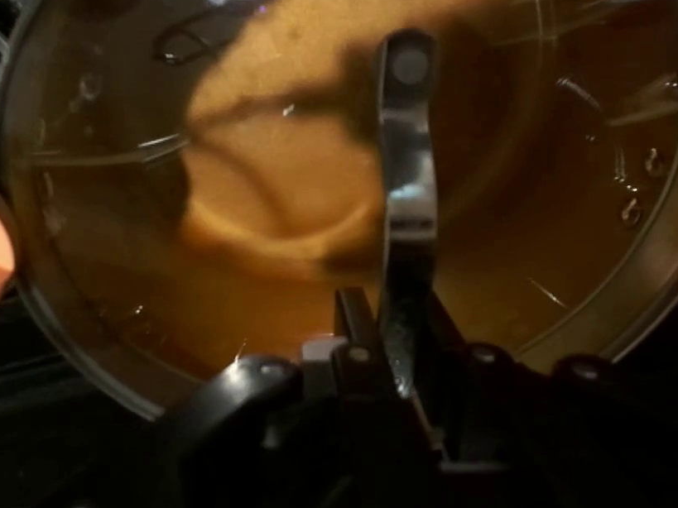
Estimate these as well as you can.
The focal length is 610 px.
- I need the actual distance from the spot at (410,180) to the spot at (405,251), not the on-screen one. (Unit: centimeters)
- About 1.7 centimeters, straight-line.
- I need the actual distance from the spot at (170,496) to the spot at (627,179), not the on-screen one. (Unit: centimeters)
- About 19.6 centimeters, straight-line.
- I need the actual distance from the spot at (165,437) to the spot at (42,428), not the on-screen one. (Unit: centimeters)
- About 33.6 centimeters, straight-line.
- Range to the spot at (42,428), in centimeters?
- Somewhere near 37.8 centimeters.
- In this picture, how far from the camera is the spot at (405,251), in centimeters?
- The camera is 15.0 centimeters from the spot at (405,251).
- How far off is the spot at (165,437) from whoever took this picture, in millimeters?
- 97 millimeters or so.
